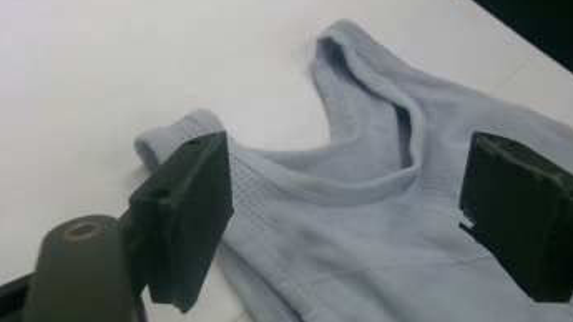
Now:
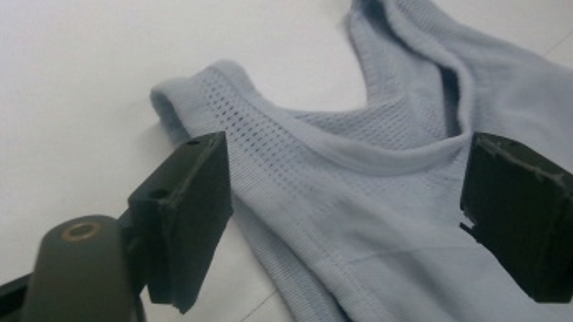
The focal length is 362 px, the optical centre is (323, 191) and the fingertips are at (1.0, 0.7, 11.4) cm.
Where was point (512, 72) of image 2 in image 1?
[458, 109]
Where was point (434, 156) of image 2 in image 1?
[389, 186]
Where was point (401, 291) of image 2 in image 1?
[356, 306]
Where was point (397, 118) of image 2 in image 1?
[355, 154]
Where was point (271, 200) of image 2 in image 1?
[241, 230]
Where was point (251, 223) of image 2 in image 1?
[224, 251]
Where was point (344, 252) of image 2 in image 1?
[305, 274]
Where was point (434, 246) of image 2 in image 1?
[385, 265]
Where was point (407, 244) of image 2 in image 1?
[361, 265]
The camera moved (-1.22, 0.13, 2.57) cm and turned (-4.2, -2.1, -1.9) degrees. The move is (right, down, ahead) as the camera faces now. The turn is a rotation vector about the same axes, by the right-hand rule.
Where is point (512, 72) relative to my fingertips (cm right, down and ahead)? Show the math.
Same point in image 1: (458, 109)
Lens distortion: small
Without the rotation = (458, 109) rotated by (4.2, 2.1, 1.9) degrees = (479, 84)
Parallax in x = 479 − 512 = -33 px
Pixels from centre = 479 − 323 = 156 px
Depth = (focal length × move right − pixels from centre × move ahead) ÷ parallax = (362 × (-1.22) − 156 × 2.57) ÷ (-33) = (-441.64 − 400.92) ÷ (-33) = -842.56 ÷ (-33) = 25.5 cm
Right of the camera = (x − centre x) × depth ÷ focal length = (512 − 323) × 25.5 ÷ 362 = 13.3 cm
Down from the camera = (y − centre y) × depth ÷ focal length = (72 − 191) × 25.5 ÷ 362 = -8.4 cm
Offset = (right, down, depth) − fingertips = (13.3, -8.4, 25.5) − (1.0, 0.7, 11.4) = (12.3, -9.1, 14.1) cm
Between the fingers? no
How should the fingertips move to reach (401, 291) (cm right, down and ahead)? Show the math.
Same point in image 1: (356, 306)
Lens distortion: small
Without the rotation = (356, 306) rotated by (4.2, 2.1, 1.9) degrees = (365, 279)
Parallax in x = 365 − 401 = -36 px
Pixels from centre = 365 − 323 = 42 px
Depth = (focal length × move right − pixels from centre × move ahead) ÷ parallax = (362 × (-1.22) − 42 × 2.57) ÷ (-36) = (-441.64 − 107.94) ÷ (-36) = -549.58 ÷ (-36) = 15.3 cm
Right of the camera = (x − centre x) × depth ÷ focal length = (401 − 323) × 15.3 ÷ 362 = 3.3 cm
Down from the camera = (y − centre y) × depth ÷ focal length = (291 − 191) × 15.3 ÷ 362 = 4.2 cm
Offset = (right, down, depth) − fingertips = (3.3, 4.2, 15.3) − (1.0, 0.7, 11.4) = (2.3, 3.5, 3.9) cm
Between the fingers? no
